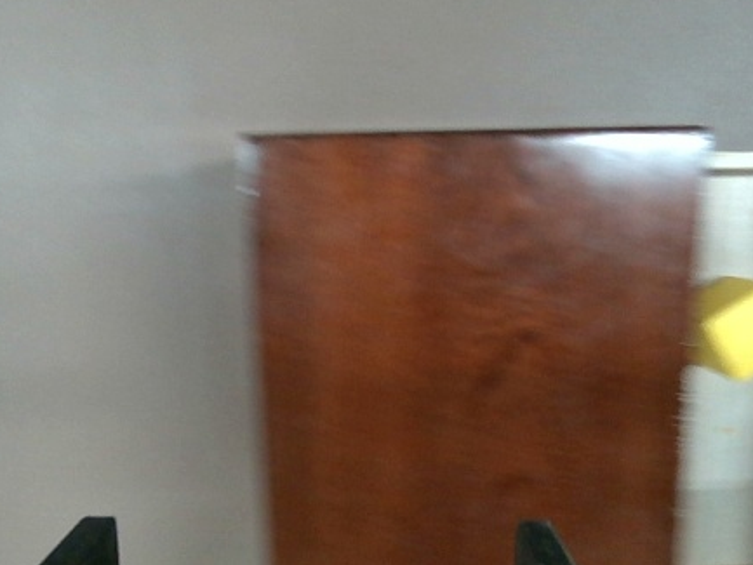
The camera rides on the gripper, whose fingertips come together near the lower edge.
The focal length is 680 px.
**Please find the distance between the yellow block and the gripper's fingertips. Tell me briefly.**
38 centimetres in a straight line.

